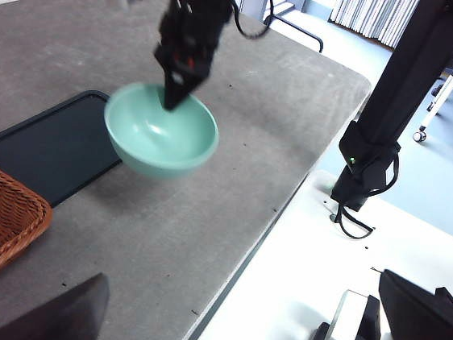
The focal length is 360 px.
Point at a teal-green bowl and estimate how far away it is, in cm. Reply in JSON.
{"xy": [163, 144], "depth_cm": 51.4}
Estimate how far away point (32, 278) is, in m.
0.432
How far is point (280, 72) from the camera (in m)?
0.930
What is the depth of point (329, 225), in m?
0.603
